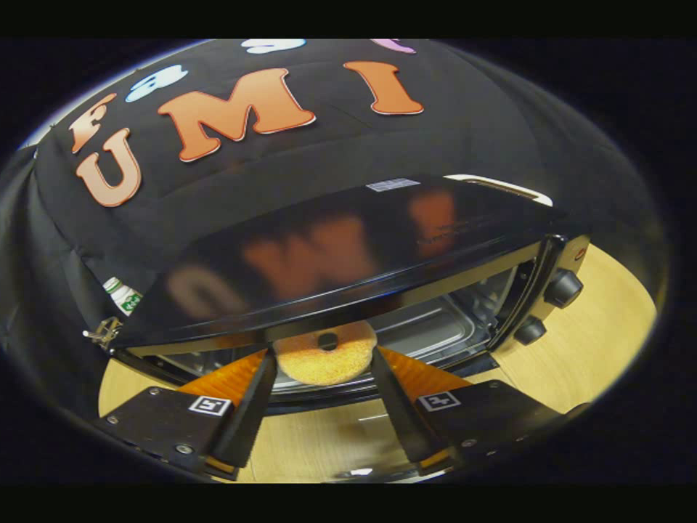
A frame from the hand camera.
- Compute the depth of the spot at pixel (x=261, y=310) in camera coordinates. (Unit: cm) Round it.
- Roughly 11 cm
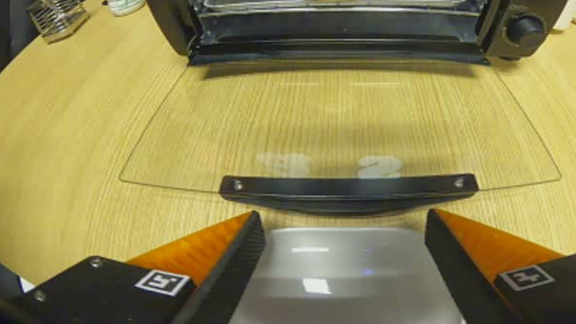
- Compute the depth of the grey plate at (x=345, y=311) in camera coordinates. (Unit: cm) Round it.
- Roughly 16 cm
